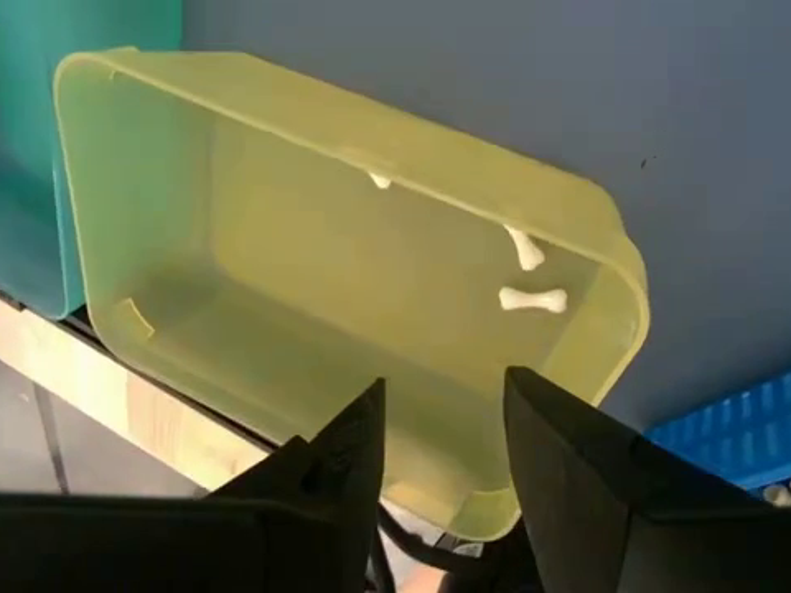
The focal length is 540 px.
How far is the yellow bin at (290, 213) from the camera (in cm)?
21.6
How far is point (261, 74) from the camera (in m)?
0.183
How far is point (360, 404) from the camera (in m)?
0.085
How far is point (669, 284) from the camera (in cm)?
18.5
